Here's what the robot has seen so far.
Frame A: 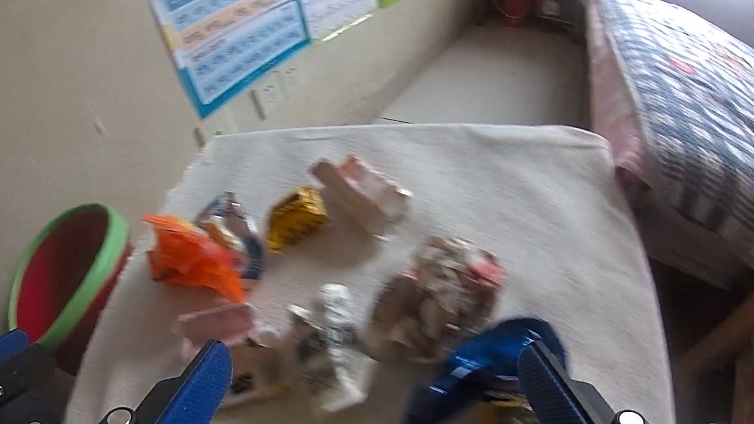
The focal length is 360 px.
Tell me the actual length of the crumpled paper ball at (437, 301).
105 millimetres
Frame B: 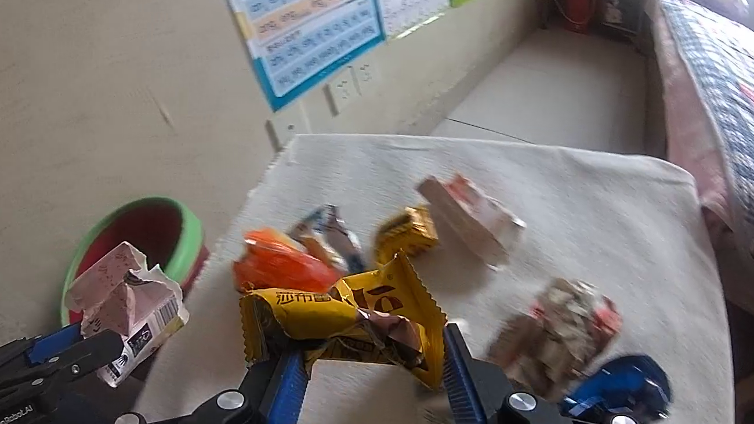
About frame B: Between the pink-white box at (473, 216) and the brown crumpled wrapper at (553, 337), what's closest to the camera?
the brown crumpled wrapper
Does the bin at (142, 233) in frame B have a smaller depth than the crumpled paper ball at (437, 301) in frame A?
no
